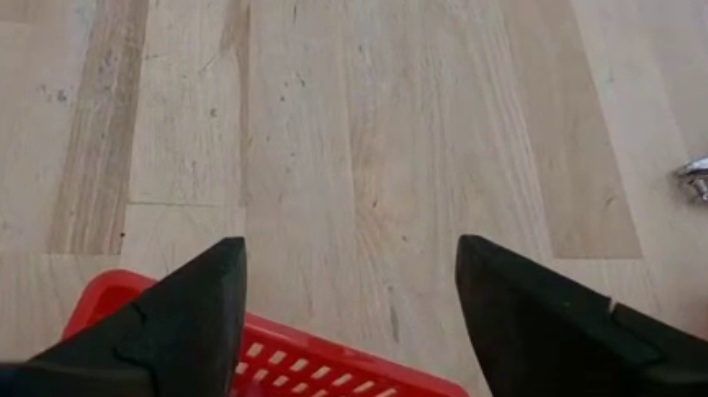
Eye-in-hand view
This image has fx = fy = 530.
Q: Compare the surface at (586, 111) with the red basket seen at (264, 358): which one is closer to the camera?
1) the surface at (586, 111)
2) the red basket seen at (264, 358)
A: 2
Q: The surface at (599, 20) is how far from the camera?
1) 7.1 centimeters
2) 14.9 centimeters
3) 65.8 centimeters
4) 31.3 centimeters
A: 4
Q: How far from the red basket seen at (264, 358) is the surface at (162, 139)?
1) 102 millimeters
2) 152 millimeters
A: 1
